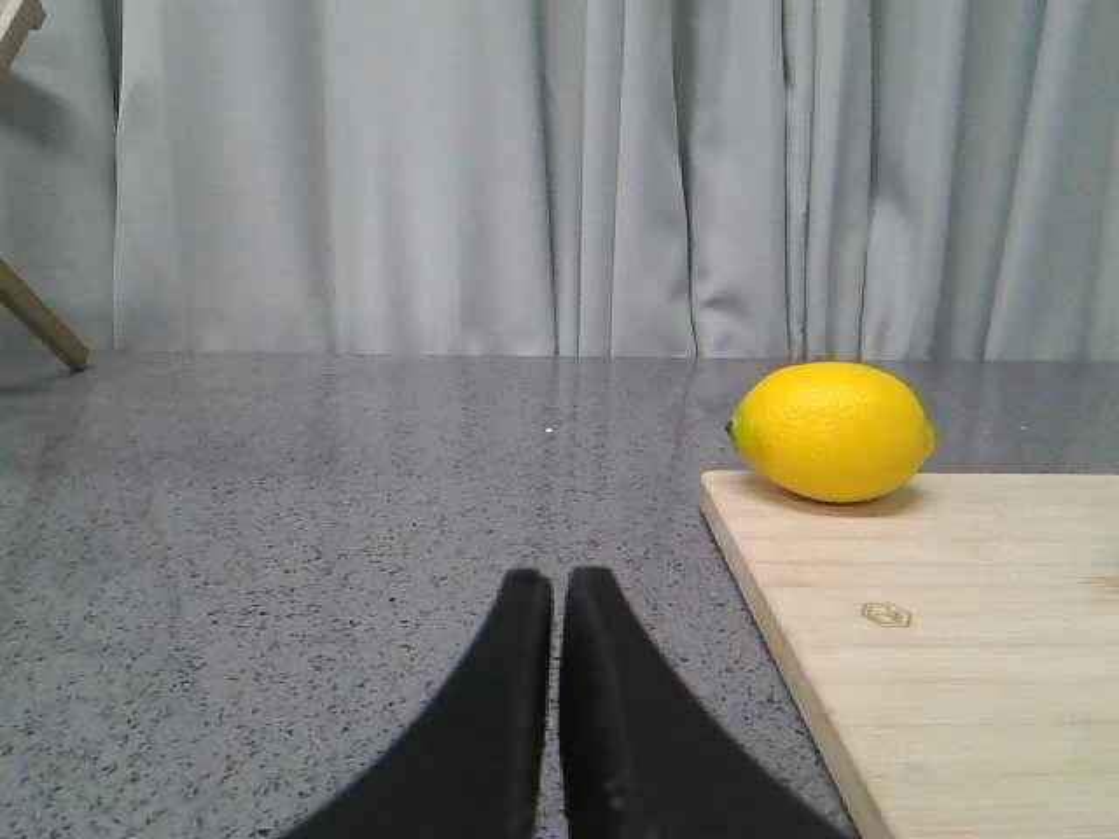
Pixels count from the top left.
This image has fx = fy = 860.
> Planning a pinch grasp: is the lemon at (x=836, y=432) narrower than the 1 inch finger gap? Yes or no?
No
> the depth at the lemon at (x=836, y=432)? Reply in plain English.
Estimated at 14.8 inches.
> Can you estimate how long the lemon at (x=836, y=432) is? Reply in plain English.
Around 3.6 inches, longest side.
